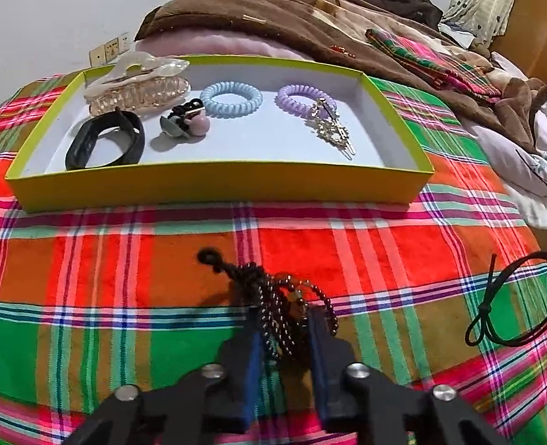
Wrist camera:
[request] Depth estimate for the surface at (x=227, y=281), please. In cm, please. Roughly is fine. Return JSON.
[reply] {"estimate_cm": 14}
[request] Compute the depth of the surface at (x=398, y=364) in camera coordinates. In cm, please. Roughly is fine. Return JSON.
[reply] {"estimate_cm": 12}
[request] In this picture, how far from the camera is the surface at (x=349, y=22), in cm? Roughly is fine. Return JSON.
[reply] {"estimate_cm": 66}
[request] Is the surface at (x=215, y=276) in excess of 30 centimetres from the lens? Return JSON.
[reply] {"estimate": false}
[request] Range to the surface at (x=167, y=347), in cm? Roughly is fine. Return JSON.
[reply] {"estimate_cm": 11}
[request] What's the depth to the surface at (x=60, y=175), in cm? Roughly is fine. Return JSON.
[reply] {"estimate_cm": 12}
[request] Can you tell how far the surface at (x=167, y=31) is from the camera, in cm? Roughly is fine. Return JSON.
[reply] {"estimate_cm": 39}
